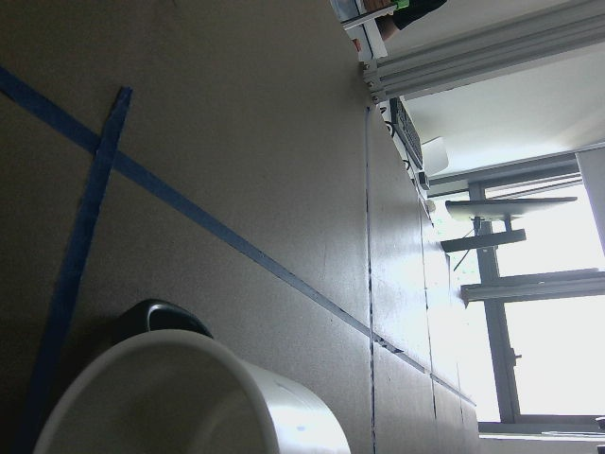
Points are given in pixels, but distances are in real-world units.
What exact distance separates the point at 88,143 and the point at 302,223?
0.217 metres

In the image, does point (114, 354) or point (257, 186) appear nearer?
point (114, 354)

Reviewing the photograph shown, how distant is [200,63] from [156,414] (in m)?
0.205

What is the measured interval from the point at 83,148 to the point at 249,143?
0.146m

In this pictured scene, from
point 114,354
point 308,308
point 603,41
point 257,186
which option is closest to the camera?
point 114,354

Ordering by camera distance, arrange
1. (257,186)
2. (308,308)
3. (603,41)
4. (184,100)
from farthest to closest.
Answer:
(603,41)
(308,308)
(257,186)
(184,100)

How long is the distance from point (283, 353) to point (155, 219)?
14.9 centimetres

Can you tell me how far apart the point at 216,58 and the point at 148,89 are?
0.263 feet

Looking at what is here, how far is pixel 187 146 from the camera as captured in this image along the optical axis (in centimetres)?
25.4

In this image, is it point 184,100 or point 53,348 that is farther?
point 184,100

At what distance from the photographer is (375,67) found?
2.105 ft

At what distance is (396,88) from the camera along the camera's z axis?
65.5 centimetres

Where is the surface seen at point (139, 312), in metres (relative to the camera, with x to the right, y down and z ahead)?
(-0.068, 0.035, 0.183)

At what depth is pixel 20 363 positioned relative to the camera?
15.1 centimetres

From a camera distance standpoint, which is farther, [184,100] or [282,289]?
[282,289]

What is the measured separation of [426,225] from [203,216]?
33.89 inches

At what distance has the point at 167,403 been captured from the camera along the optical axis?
19.4 cm

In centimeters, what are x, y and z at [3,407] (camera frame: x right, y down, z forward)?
(-9.9, 5.9, 14.4)

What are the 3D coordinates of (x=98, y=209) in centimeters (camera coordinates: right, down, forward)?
(-8.9, -0.9, 19.1)

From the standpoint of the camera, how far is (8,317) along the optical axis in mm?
150

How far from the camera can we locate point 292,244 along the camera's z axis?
36.1cm

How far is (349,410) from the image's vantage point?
41.9cm

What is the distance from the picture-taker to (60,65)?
0.184 meters
